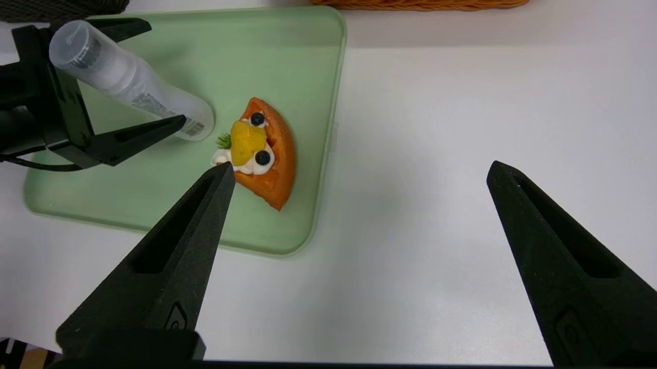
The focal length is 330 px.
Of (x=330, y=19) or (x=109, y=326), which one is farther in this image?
(x=330, y=19)

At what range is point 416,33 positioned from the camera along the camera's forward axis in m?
0.341

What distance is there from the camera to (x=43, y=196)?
0.410 meters

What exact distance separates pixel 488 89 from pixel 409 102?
73mm

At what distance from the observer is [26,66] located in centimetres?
25.0

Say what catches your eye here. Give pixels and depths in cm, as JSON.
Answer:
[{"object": "waffle", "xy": [279, 154], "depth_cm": 30.5}]

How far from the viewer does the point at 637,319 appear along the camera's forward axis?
0.205 ft

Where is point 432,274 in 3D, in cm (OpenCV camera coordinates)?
(8.8, 7.6, 28.8)

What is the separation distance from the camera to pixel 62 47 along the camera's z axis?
232mm

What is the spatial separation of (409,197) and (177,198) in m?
0.247

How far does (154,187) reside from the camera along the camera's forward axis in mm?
373

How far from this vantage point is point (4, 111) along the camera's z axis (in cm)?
24.7

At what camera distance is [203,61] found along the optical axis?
39.6 centimetres

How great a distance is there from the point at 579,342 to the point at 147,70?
1.046 feet

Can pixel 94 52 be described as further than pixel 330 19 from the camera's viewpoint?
No

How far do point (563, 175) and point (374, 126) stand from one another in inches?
6.66

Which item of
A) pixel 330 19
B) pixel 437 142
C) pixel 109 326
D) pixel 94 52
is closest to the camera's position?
pixel 109 326

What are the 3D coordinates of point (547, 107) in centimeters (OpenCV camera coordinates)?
(19.4, -7.1, 29.5)
